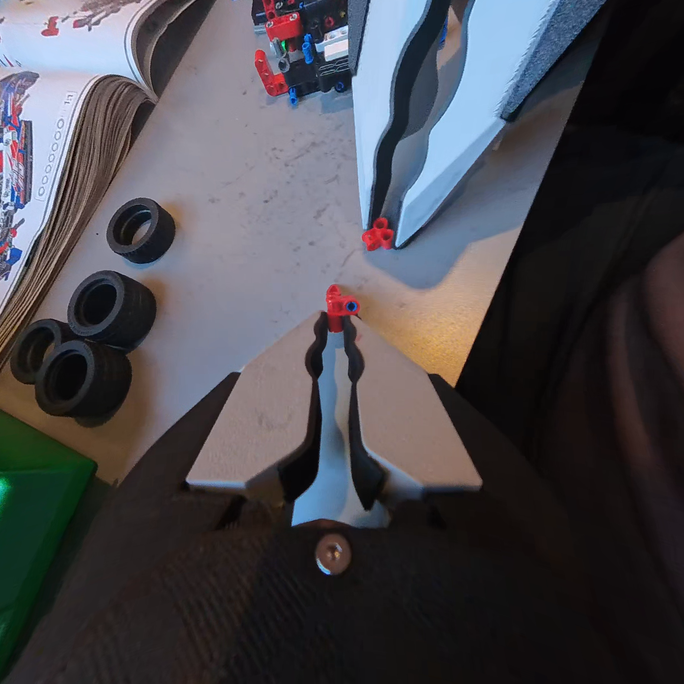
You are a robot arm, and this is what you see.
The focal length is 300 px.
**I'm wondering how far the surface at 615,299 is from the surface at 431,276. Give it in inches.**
approx. 4.4 in

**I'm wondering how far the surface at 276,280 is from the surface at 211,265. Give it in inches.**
approx. 1.9 in

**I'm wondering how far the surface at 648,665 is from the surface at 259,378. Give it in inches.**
approx. 7.6 in

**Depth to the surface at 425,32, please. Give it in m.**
approx. 0.115 m

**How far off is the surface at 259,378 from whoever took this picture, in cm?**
approx. 9.3 cm

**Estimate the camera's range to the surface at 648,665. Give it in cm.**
approx. 12.1 cm

